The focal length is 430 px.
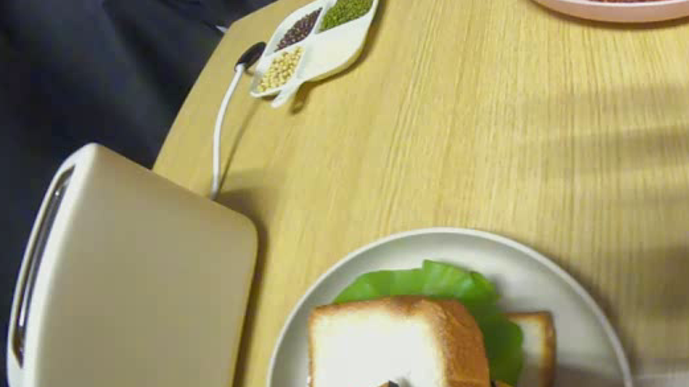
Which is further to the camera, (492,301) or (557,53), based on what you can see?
(557,53)

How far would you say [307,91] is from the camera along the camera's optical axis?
1.378 feet

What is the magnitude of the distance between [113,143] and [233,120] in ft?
1.90

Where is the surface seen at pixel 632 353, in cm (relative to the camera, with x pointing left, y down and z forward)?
(-13.0, 8.6, 15.5)

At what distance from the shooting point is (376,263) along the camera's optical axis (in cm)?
24.4

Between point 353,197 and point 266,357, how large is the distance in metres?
0.15

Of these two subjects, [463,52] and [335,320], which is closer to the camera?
[335,320]

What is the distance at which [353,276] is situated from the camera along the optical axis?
0.25 m

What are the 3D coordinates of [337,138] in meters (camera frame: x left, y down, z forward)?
(0.006, -0.052, 0.354)

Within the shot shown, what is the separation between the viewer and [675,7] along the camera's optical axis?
0.623 ft

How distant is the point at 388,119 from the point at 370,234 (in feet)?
0.35

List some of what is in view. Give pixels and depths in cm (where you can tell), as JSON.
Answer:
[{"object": "round plate", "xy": [591, 332], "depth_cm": 15.1}, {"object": "toaster", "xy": [135, 305], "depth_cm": 23.7}, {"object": "leafy greens", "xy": [446, 285]}]

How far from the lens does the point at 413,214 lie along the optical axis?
0.890 feet

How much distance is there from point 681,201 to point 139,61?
995 mm

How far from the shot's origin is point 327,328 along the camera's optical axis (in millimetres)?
164

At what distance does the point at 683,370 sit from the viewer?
135mm

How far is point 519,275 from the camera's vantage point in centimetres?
19.2

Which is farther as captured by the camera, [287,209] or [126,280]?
[287,209]
